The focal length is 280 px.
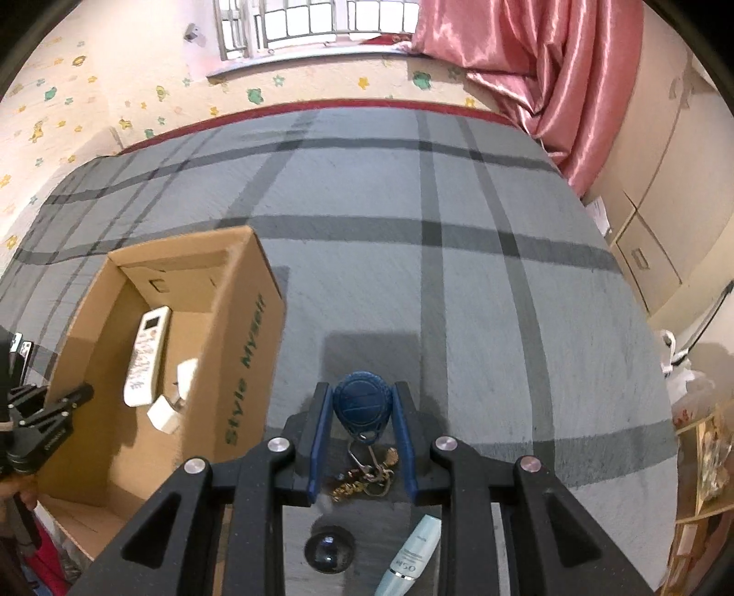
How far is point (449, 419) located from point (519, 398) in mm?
77

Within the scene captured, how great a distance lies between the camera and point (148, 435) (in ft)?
0.74

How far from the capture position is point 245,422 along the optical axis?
7.73 inches

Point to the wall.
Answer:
(92,92)

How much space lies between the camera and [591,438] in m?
0.20

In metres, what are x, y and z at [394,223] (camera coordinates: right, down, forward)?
(0.046, -0.134, 0.382)

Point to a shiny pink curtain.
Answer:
[542,68]

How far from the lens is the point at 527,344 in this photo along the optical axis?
271mm

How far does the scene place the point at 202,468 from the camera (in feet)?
0.20

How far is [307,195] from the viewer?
0.43 meters

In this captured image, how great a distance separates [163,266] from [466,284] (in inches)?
13.68

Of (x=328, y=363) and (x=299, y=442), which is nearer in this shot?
(x=299, y=442)

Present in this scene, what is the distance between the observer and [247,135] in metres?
0.60

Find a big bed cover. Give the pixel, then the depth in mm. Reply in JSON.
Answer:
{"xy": [458, 284], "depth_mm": 320}

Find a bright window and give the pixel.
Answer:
(312, 23)

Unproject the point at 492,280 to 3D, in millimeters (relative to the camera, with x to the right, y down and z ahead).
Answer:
(161, -47, 323)

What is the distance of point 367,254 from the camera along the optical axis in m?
0.35

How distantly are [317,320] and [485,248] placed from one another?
24.4cm

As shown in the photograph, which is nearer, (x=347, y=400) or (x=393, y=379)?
(x=347, y=400)

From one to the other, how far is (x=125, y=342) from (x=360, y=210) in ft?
1.24

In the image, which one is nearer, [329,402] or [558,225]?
[329,402]
